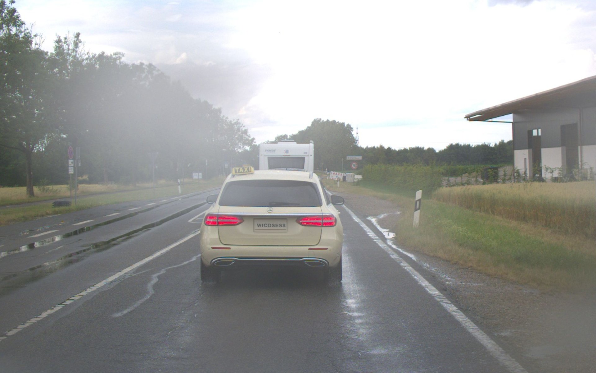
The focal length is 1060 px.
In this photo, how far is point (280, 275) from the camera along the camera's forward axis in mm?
12795

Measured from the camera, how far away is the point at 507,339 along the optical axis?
9853 millimetres

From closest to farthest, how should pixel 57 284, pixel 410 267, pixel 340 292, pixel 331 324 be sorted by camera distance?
pixel 331 324 < pixel 340 292 < pixel 57 284 < pixel 410 267

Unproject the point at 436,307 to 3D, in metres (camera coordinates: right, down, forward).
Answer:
(1.53, 1.34, 11.55)

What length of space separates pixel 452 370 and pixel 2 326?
14.9ft

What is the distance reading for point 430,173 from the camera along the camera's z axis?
65.9m

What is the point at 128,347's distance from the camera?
9.07 metres

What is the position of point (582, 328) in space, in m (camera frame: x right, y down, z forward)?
(2.84, 1.43, 10.53)

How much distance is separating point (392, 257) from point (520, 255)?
243 cm

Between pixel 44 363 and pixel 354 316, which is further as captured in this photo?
pixel 354 316

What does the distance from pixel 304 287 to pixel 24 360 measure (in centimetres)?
502

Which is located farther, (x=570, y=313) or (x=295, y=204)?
(x=295, y=204)

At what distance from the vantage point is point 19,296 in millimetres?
12732

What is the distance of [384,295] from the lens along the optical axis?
1241cm

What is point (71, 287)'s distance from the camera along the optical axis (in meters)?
13.7

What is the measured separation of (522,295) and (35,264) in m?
8.34

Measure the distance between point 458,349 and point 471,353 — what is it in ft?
0.62

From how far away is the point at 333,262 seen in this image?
12.7 metres

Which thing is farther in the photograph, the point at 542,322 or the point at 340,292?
the point at 340,292

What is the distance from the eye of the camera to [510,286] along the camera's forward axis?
45.5 ft

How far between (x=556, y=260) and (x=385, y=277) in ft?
9.97

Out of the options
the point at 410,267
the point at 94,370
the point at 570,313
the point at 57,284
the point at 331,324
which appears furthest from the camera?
the point at 410,267

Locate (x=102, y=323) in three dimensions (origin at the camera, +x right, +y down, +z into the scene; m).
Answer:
(-1.88, 1.35, 10.34)
